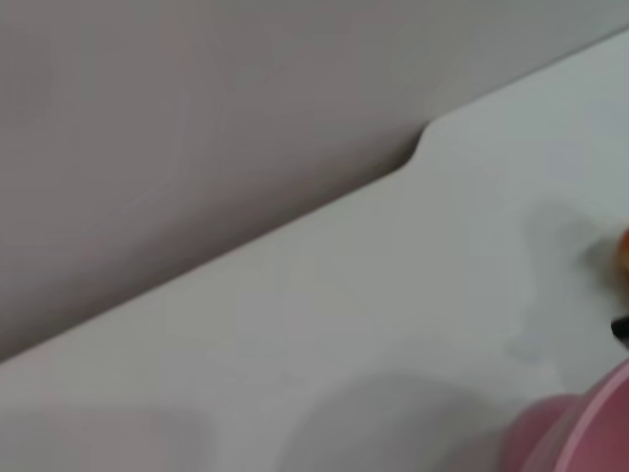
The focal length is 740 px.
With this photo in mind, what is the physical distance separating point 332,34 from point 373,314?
0.484 ft

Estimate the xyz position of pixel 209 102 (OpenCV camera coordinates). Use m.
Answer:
(-0.049, -0.062, 0.346)

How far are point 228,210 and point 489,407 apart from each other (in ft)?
0.582

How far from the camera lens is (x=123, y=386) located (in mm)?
353

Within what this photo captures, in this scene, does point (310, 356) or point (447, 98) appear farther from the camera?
point (447, 98)

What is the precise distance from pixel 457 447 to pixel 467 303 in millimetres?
85

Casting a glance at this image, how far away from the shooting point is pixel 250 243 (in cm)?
42.0

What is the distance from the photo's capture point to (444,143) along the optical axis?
48.9cm

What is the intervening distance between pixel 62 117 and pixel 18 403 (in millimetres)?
137

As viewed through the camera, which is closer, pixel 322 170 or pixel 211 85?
pixel 211 85

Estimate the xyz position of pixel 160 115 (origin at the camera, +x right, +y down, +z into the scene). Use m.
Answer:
(-0.069, -0.054, 0.332)

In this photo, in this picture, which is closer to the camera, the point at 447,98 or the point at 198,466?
the point at 198,466

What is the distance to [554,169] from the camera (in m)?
0.488

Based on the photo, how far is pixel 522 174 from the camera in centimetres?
48.1

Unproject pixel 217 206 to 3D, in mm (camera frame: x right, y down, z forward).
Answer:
(-55, -16, 415)

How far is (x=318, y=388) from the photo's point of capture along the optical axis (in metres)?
0.366

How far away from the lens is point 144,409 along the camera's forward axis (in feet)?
1.138

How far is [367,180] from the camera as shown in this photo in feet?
1.651

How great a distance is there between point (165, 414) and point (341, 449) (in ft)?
0.277

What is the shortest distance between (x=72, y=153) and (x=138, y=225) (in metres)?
0.074

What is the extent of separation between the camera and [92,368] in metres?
0.357
